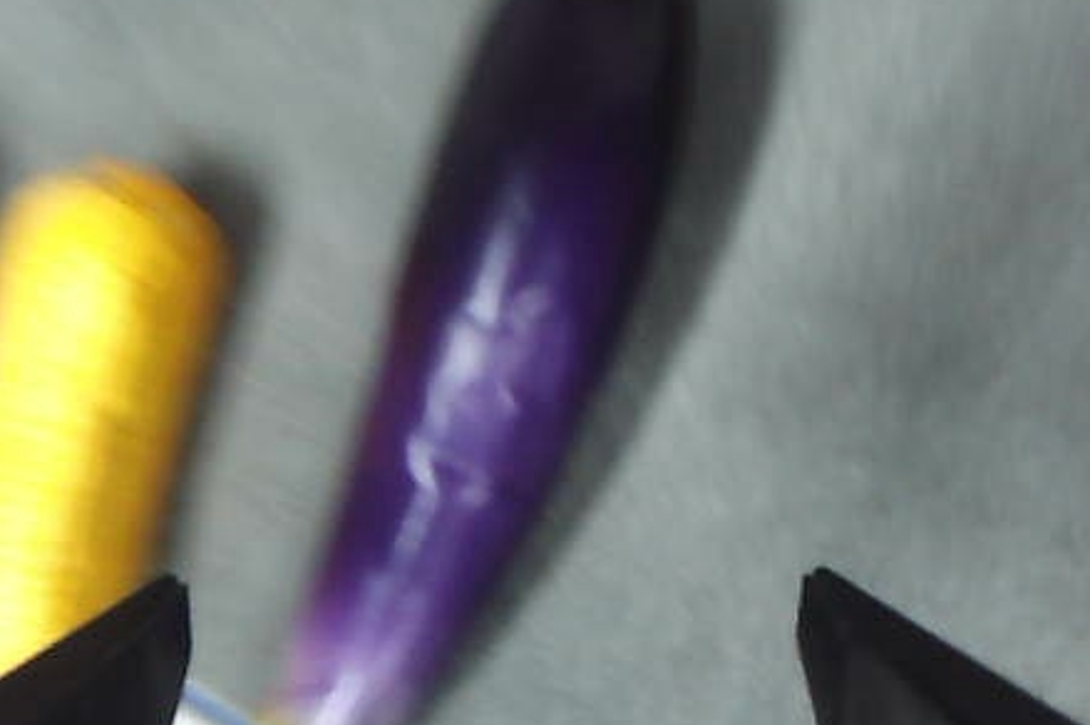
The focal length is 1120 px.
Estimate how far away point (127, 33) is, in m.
0.280
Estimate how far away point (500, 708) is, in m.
0.244
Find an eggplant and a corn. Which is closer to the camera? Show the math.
Eggplant: at (500, 371), depth ~ 20.7 cm
Corn: at (80, 403), depth ~ 23.9 cm
Compare the depths: 20.7 < 23.9
Closer: eggplant
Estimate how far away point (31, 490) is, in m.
0.241
